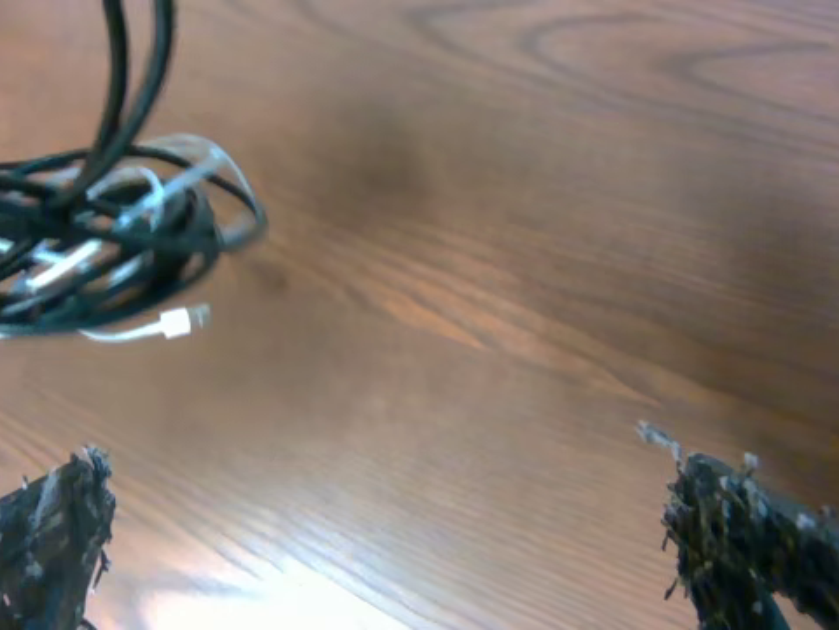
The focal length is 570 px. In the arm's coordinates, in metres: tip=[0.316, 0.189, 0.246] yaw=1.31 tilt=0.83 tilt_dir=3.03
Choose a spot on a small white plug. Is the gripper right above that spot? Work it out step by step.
Small white plug: at (186, 322)
Where the gripper would land: (447, 537)
Gap right in the picture ≈ -0.178 m
Gap up in the picture ≈ 0.141 m
Picture right, in the arm's axes = (cos(yaw), sin(yaw)) = (cos(1.31), sin(1.31)) = (0.258, 0.966)
Picture up, in the arm's axes = (-sin(yaw), cos(yaw)) = (-0.966, 0.258)
Move = gap right * picture right + gap up * picture up = -0.178 * (0.258, 0.966) + 0.141 * (-0.966, 0.258) = (-0.182, -0.136) m
New position = tip + move = (0.316, 0.189) + (-0.182, -0.136) = (0.134, 0.053) m
Length of the move = sqrt((-0.182)^2 + (-0.136)^2) = 0.227 m
Lined up (within 0.02 m)? 0.227 >= 0.02, so no
